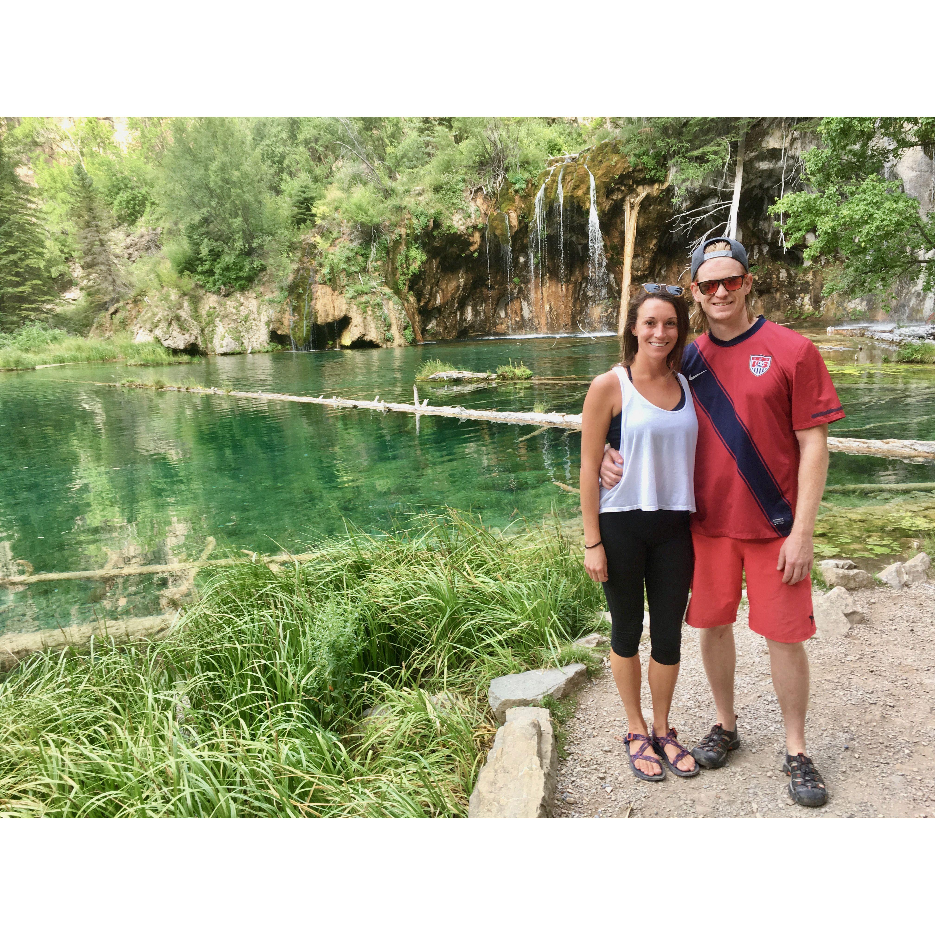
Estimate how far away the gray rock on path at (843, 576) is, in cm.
298.0
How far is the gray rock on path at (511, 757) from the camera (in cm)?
170.6
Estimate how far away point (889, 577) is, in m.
2.998
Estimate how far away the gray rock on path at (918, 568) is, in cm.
308.2
